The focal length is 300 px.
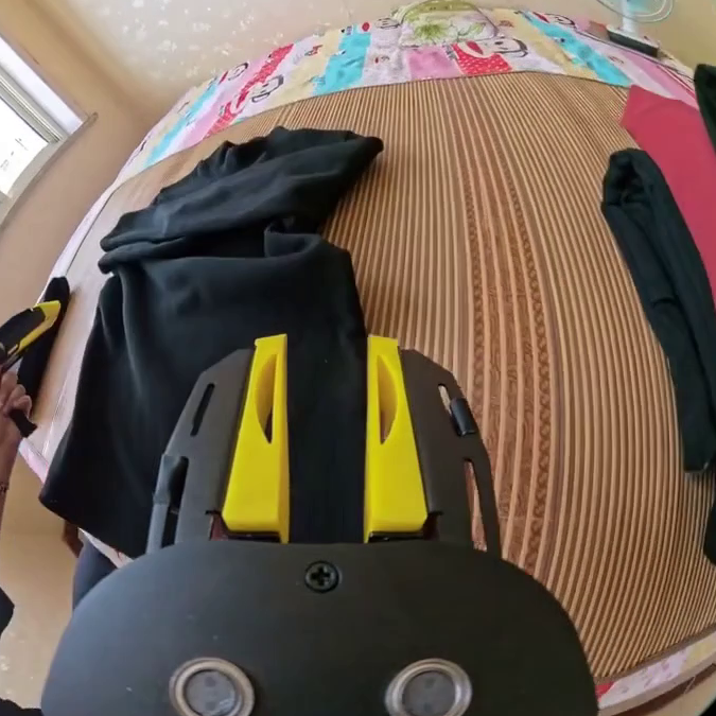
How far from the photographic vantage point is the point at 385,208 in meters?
0.292

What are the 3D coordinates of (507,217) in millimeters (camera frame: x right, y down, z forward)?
(145, -129, 248)

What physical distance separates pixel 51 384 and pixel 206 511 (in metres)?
0.678

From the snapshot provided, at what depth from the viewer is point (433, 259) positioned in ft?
0.828

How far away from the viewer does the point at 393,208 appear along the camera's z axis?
0.948 feet

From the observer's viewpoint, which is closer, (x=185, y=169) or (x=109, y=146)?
(x=185, y=169)

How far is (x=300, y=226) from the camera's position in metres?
0.281

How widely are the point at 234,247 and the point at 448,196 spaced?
0.231 metres

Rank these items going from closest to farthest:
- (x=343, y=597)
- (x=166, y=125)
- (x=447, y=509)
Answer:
(x=343, y=597)
(x=447, y=509)
(x=166, y=125)

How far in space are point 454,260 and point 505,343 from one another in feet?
0.281

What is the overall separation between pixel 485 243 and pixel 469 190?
0.249 ft

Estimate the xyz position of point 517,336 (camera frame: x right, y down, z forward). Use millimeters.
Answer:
(119, -15, 208)

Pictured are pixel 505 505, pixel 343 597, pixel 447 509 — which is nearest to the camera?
pixel 343 597

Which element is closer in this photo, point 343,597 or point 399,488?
point 343,597

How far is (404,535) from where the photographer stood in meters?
0.063

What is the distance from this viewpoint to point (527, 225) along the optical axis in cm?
24.0

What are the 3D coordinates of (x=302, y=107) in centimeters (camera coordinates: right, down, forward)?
(-9.3, -49.2, 45.9)

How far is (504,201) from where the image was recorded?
257 millimetres

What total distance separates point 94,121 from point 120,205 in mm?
1048

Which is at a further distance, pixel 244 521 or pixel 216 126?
pixel 216 126

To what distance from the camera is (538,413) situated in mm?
184

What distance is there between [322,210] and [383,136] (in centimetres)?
17.3

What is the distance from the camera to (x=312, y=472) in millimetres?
204
